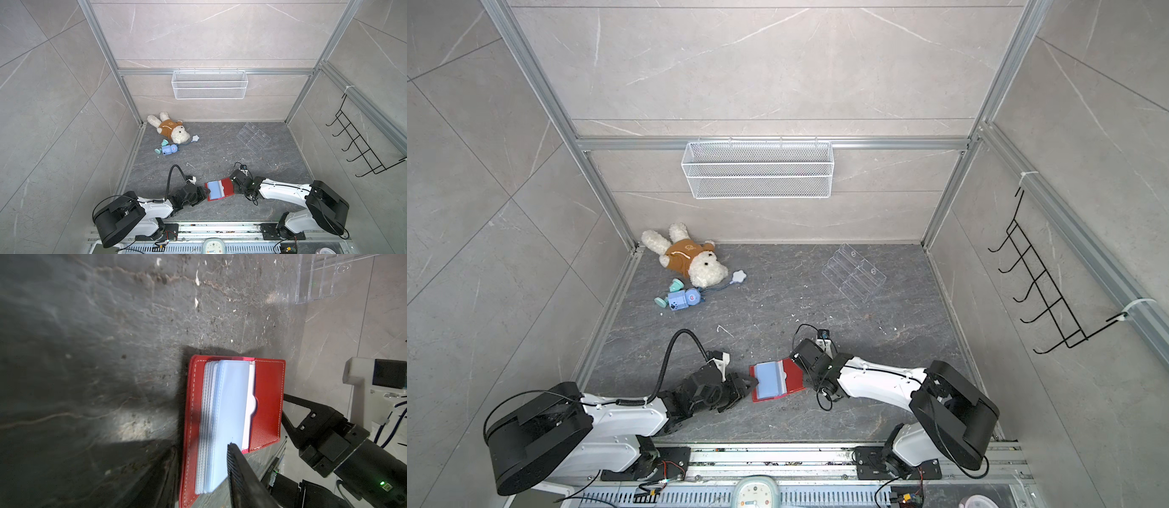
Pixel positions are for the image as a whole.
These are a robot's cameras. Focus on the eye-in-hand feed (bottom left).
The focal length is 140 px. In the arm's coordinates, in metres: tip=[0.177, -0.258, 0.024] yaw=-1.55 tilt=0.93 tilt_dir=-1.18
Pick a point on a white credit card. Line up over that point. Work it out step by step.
White credit card: pixel (249, 412)
Where the gripper would land: (197, 453)
Offset right in the image: about 0.067 m
Offset up in the image: about 0.009 m
Image right, in the arm's axes = (cos(yaw), sin(yaw)) = (cos(-1.55), sin(-1.55)) = (0.021, -1.000)
Image up, in the arm's axes = (-sin(yaw), cos(yaw)) = (1.000, 0.021)
Move = offset right * image right + offset up * image up = 0.067 * (0.021, -1.000) + 0.009 * (1.000, 0.021) = (0.010, -0.067) m
New position = tip + move = (0.177, -0.258) + (0.010, -0.067) = (0.187, -0.325) m
Length of the move = sqrt(0.010^2 + (-0.067)^2) = 0.068 m
Lined up before the move (within 0.02 m)? 0.068 >= 0.02, so no
